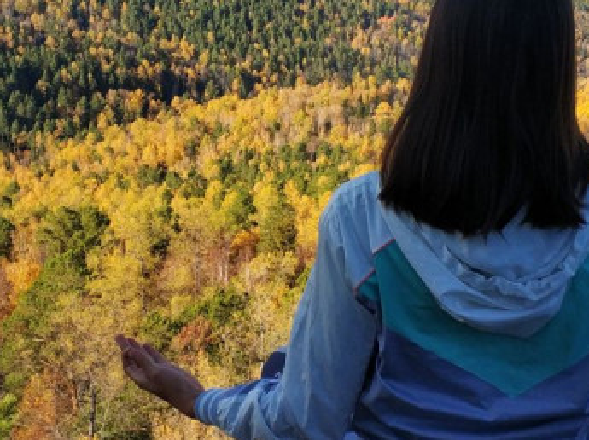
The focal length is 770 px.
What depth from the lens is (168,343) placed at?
78.0 feet

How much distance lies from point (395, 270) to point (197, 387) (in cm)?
99

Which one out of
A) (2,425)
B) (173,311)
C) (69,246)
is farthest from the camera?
(69,246)

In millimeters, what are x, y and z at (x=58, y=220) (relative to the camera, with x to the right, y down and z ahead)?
(-12498, 37, 40040)

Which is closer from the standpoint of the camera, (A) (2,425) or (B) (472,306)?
(B) (472,306)

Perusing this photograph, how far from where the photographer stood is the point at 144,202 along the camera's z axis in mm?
43798

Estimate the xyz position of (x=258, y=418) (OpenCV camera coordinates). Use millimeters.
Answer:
(-116, 623, 2441)

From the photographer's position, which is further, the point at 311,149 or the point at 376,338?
the point at 311,149

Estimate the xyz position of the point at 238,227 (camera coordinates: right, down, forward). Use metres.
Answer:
(-3.28, 0.42, 43.88)

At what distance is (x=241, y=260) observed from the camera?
4454 cm

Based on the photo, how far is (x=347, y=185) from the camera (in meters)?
2.11

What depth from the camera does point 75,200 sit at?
52529mm

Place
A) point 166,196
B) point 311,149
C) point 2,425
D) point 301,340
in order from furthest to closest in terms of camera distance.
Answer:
point 311,149
point 166,196
point 2,425
point 301,340

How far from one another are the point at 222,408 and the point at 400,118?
1.13 metres

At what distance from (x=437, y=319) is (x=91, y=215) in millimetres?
40499

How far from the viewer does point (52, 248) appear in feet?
135

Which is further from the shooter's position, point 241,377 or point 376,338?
point 241,377

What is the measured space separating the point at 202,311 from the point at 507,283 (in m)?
24.1

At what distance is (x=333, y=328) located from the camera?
219 cm

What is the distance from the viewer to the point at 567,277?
2.01m

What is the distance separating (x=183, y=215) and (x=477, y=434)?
43.2 m

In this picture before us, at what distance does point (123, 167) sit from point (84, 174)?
14.6ft

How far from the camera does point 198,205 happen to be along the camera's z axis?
150 ft
